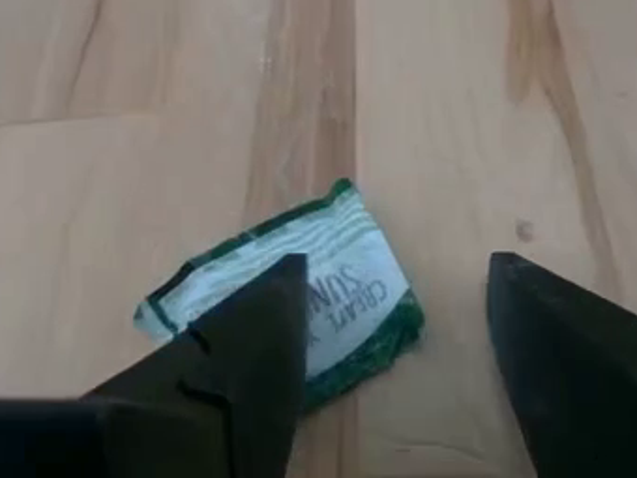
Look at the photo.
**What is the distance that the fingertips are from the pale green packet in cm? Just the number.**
1.3

